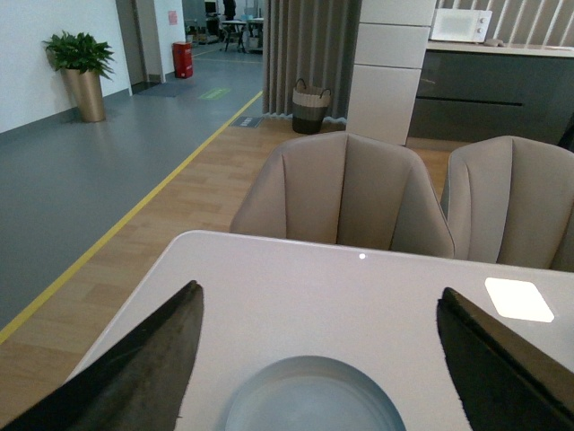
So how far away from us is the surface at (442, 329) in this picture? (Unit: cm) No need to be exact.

Depth: 10 centimeters.

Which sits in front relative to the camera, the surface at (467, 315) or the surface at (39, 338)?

That's the surface at (467, 315).

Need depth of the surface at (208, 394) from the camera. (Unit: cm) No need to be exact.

The camera is 45 centimeters from the surface at (208, 394).

